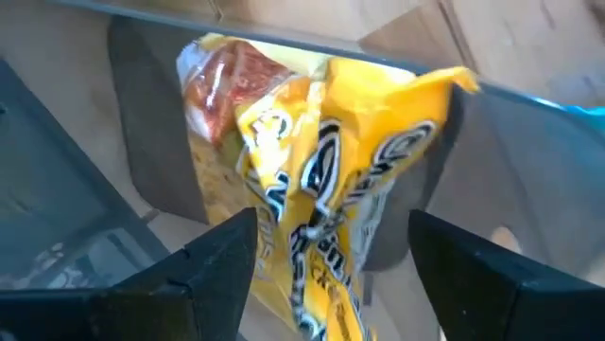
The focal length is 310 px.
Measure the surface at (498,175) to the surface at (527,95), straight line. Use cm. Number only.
3.7
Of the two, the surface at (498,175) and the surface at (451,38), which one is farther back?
surface at (498,175)
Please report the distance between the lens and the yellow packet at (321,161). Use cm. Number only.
9.9
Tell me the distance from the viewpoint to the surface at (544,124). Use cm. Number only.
12.4
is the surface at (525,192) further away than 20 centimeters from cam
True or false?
false
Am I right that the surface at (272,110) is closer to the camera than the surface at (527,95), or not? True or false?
true
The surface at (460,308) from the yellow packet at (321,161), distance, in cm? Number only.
5.5
